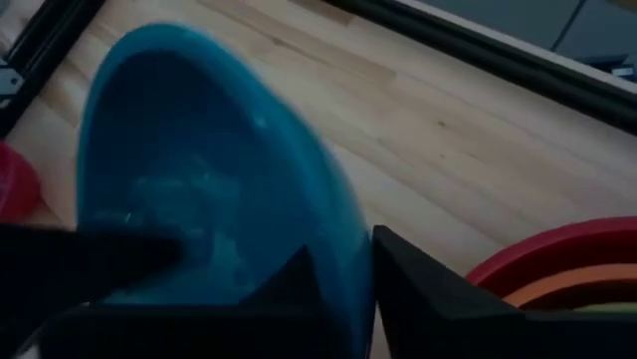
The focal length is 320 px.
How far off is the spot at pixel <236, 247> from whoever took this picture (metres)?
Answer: 0.154
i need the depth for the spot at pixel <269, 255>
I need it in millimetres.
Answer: 142
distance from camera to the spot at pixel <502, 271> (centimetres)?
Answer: 16.7
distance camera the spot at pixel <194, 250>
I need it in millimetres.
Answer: 160
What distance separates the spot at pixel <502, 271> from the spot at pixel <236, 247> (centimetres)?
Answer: 13.6
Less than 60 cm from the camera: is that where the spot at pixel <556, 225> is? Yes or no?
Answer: yes
